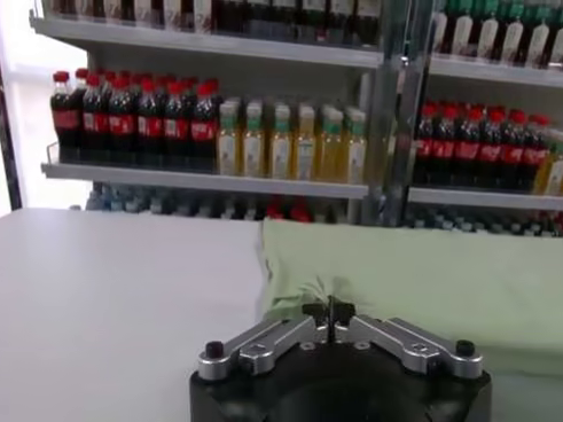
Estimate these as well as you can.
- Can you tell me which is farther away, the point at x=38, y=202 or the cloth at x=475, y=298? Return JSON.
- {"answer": "point at x=38, y=202"}
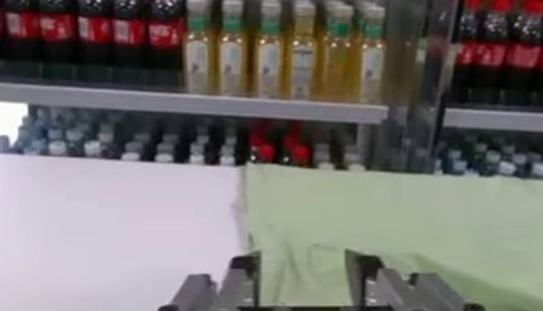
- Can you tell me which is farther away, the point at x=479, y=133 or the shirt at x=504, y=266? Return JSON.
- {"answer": "point at x=479, y=133"}
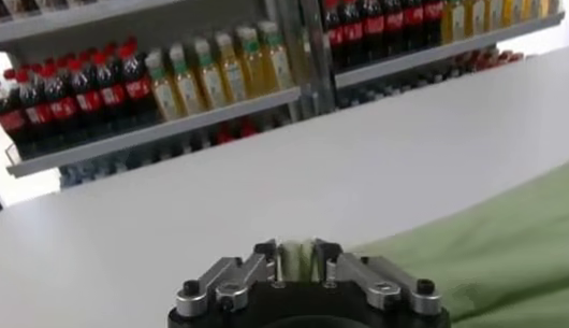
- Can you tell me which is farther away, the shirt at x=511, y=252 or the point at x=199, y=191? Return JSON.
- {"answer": "point at x=199, y=191"}
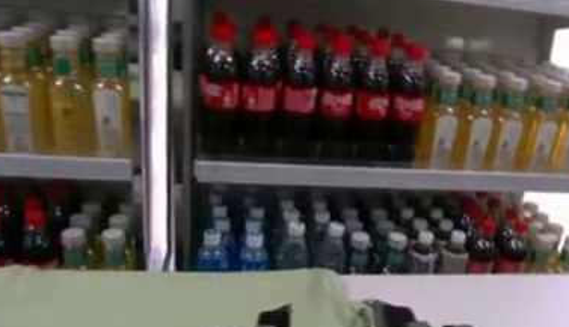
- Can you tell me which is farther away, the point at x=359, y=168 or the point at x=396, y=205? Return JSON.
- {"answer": "point at x=396, y=205"}
